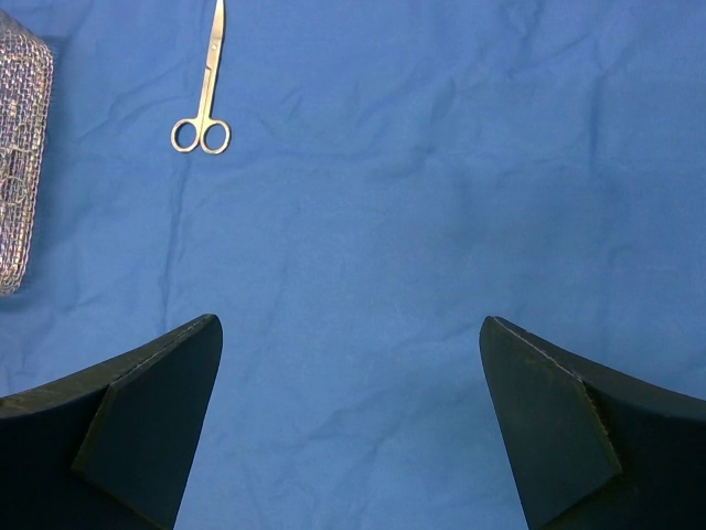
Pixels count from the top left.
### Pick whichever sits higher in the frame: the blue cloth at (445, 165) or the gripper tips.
the blue cloth at (445, 165)

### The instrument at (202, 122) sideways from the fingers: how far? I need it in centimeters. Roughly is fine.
left: 12 cm

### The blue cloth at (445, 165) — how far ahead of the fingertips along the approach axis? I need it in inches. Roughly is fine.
6 in

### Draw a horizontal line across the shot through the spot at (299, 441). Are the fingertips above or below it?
above

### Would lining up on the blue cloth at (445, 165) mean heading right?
yes

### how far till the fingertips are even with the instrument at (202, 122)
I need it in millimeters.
230 mm

